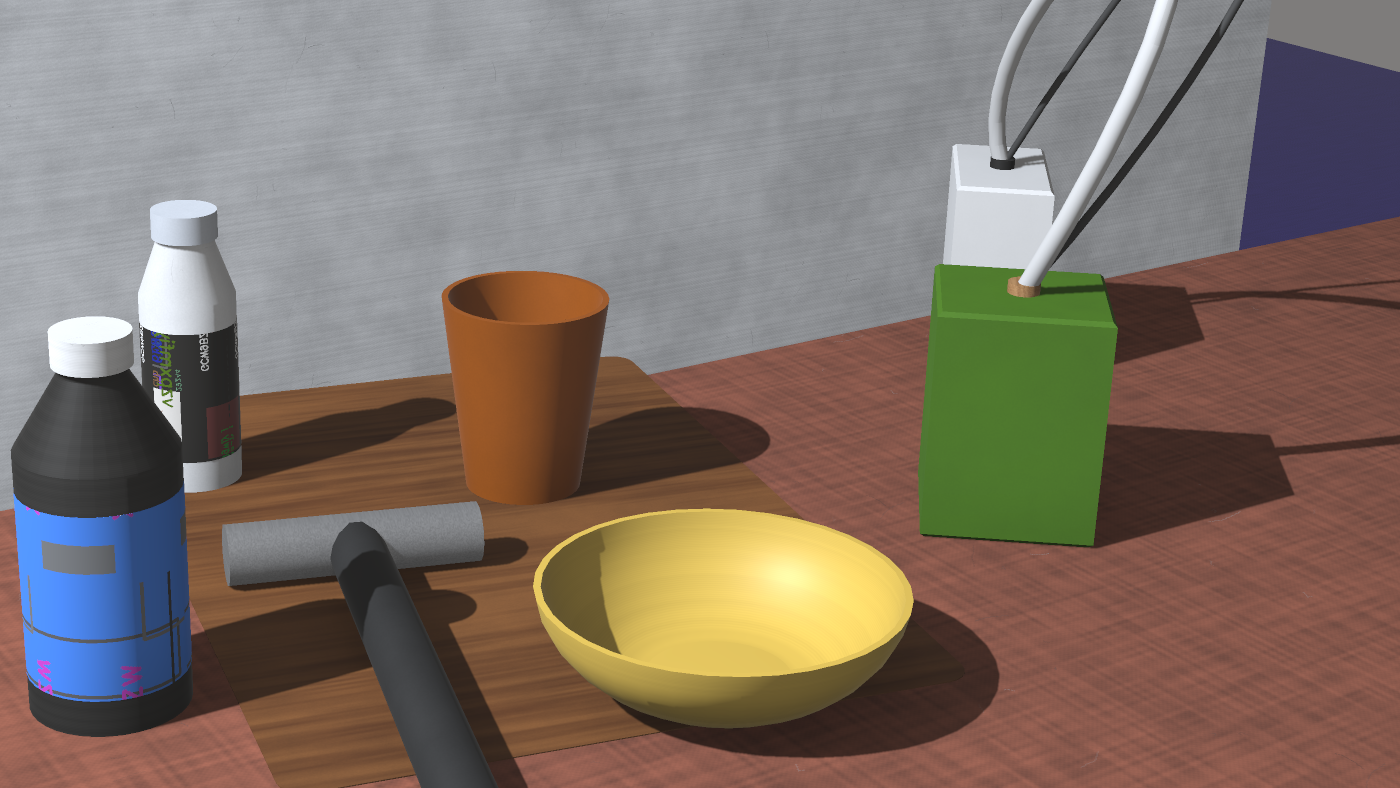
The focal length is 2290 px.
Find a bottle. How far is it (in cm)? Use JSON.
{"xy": [192, 341], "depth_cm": 104.6}
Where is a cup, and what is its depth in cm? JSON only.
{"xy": [524, 380], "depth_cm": 104.3}
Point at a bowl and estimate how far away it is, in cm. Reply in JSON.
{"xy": [722, 614], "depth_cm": 95.9}
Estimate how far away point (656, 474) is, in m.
1.115
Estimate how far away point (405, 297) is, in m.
1.555
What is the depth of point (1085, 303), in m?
1.040
